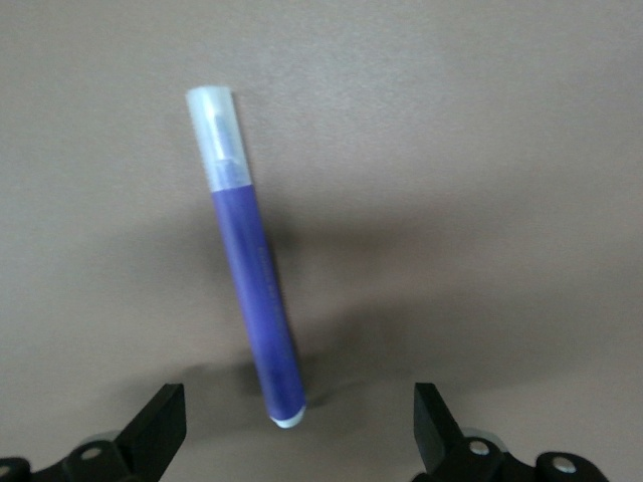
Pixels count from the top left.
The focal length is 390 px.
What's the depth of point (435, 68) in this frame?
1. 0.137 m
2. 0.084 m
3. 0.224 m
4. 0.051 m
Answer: 1.
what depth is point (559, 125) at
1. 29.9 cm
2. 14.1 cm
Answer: 2.
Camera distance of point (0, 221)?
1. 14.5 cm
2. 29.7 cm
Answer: 1.
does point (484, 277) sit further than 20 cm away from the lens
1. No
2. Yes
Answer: 1.
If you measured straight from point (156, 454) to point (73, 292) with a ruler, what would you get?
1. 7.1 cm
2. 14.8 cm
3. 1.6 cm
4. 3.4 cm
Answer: 1.
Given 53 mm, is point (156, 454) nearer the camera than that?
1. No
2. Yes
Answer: 1.
